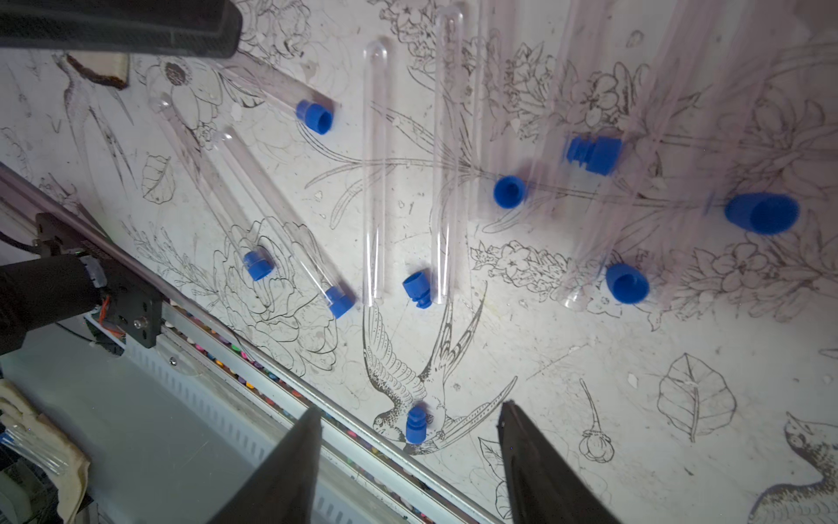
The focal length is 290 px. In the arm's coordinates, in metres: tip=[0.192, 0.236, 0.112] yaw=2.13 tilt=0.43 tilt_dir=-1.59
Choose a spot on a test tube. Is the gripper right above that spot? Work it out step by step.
Test tube: at (376, 71)
Where the gripper would land: (471, 303)
Offset right in the image ≈ -0.062 m
Offset up in the image ≈ 0.131 m
Image right, in the arm's axes = (cos(yaw), sin(yaw)) = (cos(2.13), sin(2.13)) = (-0.531, 0.848)
Image up, in the arm's axes = (-sin(yaw), cos(yaw)) = (-0.848, -0.531)
Move = offset right × image right + offset up × image up = -0.062 × (-0.531, 0.848) + 0.131 × (-0.848, -0.531) = (-0.078, -0.122) m
New position = tip + move = (0.192, 0.236) + (-0.078, -0.122) = (0.114, 0.114) m
Distance to move = √((-0.078)² + (-0.122)²) = 0.145 m
Lined up (within 0.02 m)? 0.145 ≥ 0.02, so no
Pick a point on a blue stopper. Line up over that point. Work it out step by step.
Blue stopper: at (626, 282)
Where the gripper would land: (471, 303)
Offset right in the image ≈ 0.077 m
Offset up in the image ≈ 0.027 m
Image right, in the arm's axes = (cos(yaw), sin(yaw)) = (cos(2.13), sin(2.13)) = (-0.531, 0.848)
Image up, in the arm's axes = (-sin(yaw), cos(yaw)) = (-0.848, -0.531)
Move = offset right × image right + offset up × image up = 0.077 × (-0.531, 0.848) + 0.027 × (-0.848, -0.531) = (-0.064, 0.051) m
New position = tip + move = (0.192, 0.236) + (-0.064, 0.051) = (0.128, 0.287) m
Distance to move = √((-0.064)² + 0.051²) = 0.082 m
Lined up to begin with (within 0.02 m)? 0.082 ≥ 0.02, so no
